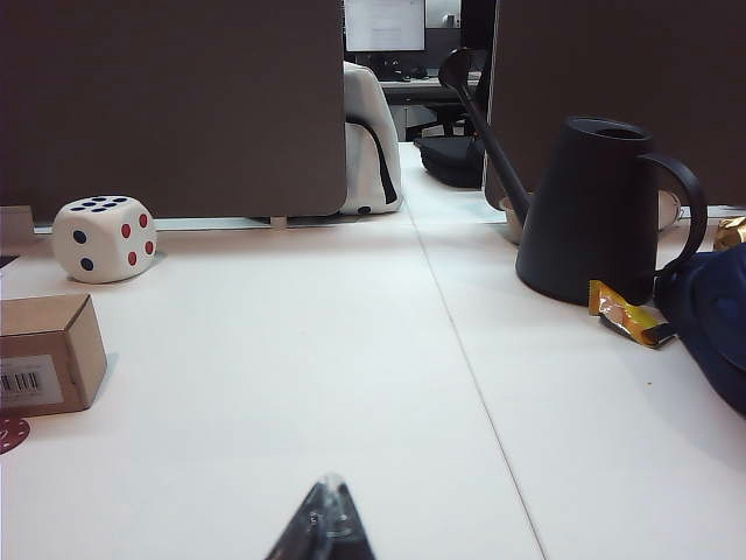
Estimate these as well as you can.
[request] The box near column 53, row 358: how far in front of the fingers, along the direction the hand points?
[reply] ~22.2cm
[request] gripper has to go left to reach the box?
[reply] Yes
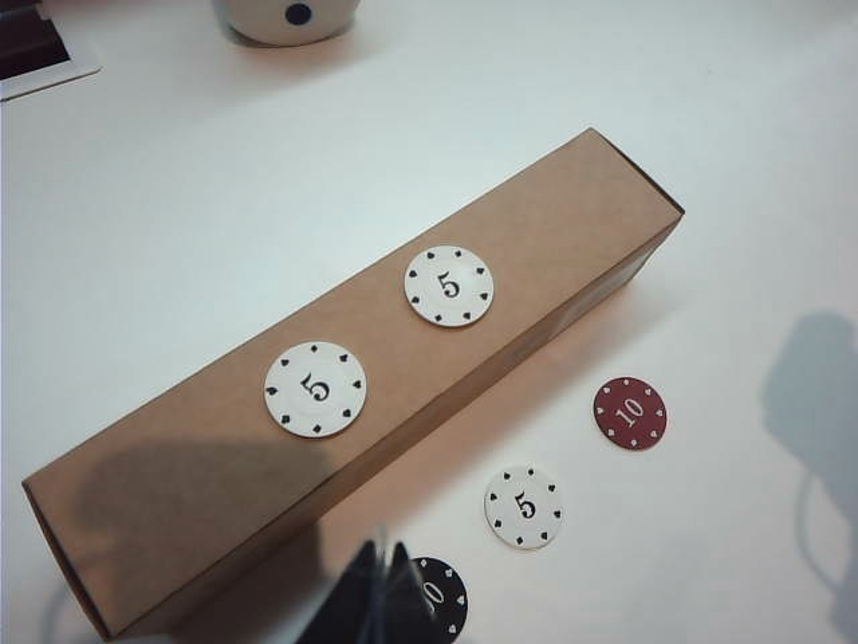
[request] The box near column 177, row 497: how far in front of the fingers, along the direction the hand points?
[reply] ~9.4cm
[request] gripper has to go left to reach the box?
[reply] Yes
